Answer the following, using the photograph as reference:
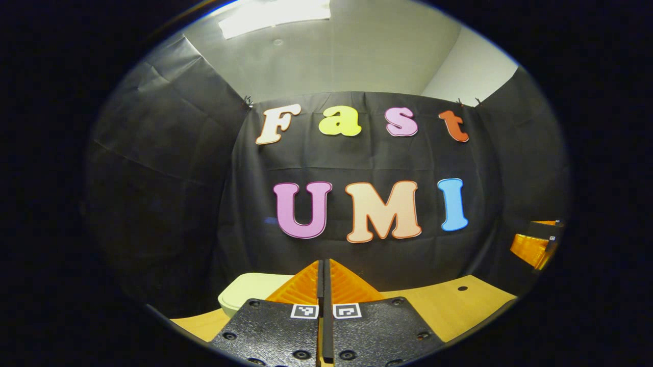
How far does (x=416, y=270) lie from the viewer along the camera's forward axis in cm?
57.8

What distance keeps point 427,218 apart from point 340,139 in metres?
0.60

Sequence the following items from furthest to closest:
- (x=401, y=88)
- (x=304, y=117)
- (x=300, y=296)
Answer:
(x=401, y=88)
(x=304, y=117)
(x=300, y=296)

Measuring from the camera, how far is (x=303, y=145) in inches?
31.77

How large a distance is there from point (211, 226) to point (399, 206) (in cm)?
93.8

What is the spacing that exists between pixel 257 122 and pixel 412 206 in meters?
1.04

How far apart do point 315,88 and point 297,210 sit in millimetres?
2067

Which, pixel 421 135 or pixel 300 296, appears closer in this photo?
pixel 300 296

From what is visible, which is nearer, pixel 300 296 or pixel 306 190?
pixel 300 296

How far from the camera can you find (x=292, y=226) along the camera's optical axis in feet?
2.41

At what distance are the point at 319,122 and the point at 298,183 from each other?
0.41 m

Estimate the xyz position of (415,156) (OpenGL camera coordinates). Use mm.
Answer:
(431, 167, -694)

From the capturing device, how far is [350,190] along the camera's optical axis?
71.1 centimetres

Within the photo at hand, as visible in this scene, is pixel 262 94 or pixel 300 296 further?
pixel 262 94

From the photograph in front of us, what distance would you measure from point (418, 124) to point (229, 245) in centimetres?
128.8

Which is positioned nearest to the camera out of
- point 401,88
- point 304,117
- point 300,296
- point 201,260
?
point 300,296

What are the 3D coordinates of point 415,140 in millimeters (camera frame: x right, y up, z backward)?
(455, 266, -709)

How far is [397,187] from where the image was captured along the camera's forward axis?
675mm

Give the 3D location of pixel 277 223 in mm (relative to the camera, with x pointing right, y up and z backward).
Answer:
(-237, -207, -760)

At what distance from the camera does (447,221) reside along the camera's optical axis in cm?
58.3

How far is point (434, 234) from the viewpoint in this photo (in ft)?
1.95

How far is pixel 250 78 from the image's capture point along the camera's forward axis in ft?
5.12

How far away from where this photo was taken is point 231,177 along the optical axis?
0.83 metres
